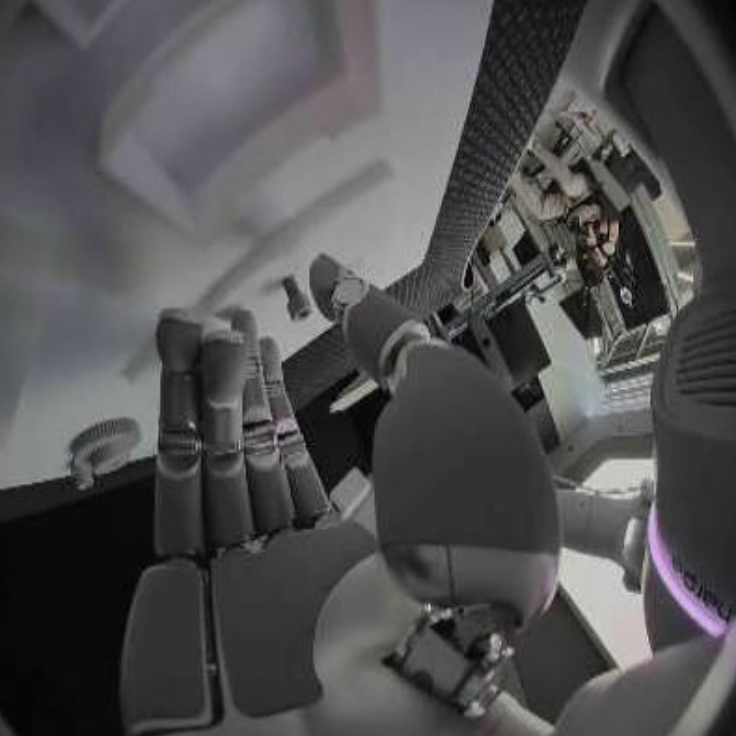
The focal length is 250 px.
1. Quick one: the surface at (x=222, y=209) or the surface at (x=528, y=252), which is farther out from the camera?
The surface at (x=528, y=252).
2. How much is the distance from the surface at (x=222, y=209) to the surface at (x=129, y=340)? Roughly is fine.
7 centimeters.
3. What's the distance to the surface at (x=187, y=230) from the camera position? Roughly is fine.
7 centimeters.
